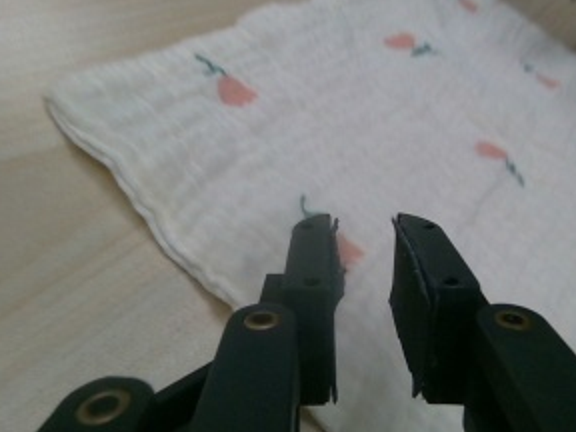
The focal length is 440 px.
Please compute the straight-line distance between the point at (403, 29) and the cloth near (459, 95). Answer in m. Straight line: 0.052 m.
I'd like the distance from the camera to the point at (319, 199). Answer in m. The camera is 0.151 m from the point at (319, 199).
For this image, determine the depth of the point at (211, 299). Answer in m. Roughly 0.121 m from the viewpoint.
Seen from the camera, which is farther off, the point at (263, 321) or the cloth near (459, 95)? The cloth near (459, 95) sits farther back.
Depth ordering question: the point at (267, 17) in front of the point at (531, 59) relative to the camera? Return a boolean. True
